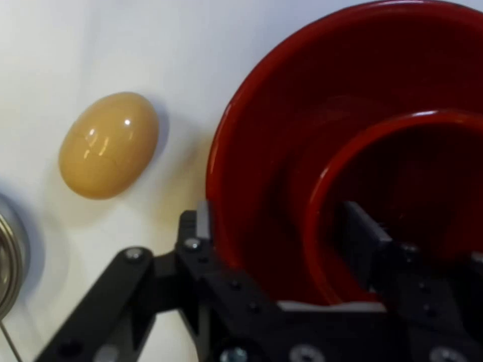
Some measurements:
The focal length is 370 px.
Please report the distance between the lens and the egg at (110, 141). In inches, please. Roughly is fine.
Depth: 7 in.
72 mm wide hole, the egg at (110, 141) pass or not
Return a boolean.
true
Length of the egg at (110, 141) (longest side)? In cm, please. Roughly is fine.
around 6 cm
